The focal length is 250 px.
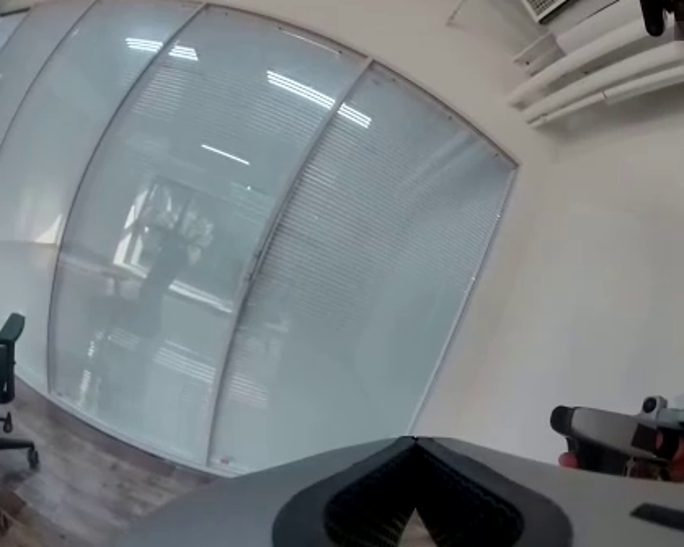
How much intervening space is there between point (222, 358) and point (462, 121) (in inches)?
71.92

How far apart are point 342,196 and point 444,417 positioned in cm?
140.5

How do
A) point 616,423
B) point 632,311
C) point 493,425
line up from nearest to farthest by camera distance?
1. point 616,423
2. point 632,311
3. point 493,425

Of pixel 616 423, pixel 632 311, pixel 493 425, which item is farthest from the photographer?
pixel 493 425

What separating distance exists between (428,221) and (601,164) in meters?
1.217

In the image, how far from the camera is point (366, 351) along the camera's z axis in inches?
48.66

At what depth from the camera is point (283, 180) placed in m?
1.173

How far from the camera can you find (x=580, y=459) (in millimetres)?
103

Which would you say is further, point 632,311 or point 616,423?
point 632,311

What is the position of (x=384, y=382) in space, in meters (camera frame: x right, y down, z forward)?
(0.213, 0.595, 1.245)

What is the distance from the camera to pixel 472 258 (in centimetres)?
129.3

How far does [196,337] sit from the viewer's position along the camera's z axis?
3.704 feet

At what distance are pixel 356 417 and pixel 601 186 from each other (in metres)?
1.986

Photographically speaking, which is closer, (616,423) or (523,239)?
(616,423)

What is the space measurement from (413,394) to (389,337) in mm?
393

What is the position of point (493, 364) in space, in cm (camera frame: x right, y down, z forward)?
(88.2, 53.0, 119.6)

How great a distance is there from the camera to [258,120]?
1.164 meters

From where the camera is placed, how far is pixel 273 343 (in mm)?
1189

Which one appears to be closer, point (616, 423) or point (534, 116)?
point (616, 423)

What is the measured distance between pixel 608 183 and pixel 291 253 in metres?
1.801

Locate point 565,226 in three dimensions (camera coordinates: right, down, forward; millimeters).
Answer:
(1290, -349, 1095)

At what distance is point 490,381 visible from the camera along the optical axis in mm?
1165

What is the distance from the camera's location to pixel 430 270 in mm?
1269
